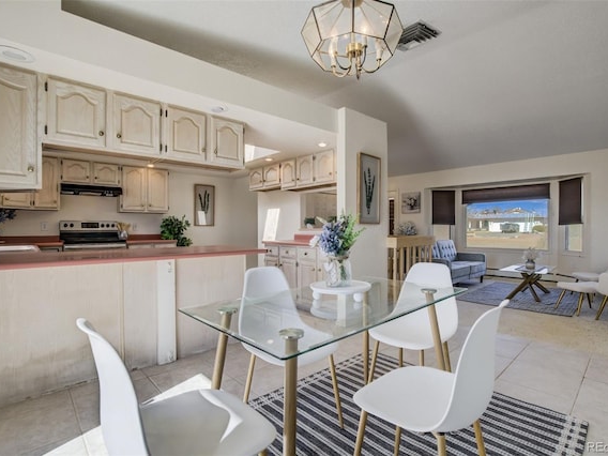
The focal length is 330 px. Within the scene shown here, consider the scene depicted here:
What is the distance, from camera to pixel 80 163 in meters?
4.80

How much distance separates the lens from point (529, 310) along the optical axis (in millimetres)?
4161

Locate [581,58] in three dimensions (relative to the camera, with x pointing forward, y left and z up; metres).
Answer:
(3.55, -3.11, 1.90)

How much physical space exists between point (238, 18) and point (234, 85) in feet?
1.70

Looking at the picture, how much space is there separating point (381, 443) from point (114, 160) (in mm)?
5143

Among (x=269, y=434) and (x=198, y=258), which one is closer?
(x=269, y=434)

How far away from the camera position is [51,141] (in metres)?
2.27

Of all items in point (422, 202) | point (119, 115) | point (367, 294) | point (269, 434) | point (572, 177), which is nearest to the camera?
point (269, 434)

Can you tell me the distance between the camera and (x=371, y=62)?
141 inches

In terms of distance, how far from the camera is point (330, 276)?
203 centimetres

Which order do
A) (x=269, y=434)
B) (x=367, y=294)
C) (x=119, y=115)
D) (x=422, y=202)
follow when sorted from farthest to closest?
(x=422, y=202) → (x=119, y=115) → (x=367, y=294) → (x=269, y=434)

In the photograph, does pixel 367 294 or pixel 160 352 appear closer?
pixel 367 294

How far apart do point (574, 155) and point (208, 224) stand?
6.60 meters

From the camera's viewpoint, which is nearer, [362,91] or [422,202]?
[362,91]

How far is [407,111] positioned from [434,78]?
2.60ft

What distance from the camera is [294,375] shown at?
3.72 feet

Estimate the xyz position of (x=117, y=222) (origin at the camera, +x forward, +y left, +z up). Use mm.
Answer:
(5365, 3014, 97)

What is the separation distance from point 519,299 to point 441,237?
2712 mm

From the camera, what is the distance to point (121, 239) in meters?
5.16

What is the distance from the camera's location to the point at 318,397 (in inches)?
81.4

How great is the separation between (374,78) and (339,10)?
259 cm

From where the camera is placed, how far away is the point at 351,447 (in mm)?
1600

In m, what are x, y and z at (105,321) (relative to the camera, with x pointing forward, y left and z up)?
(2.41, 1.44, -0.68)
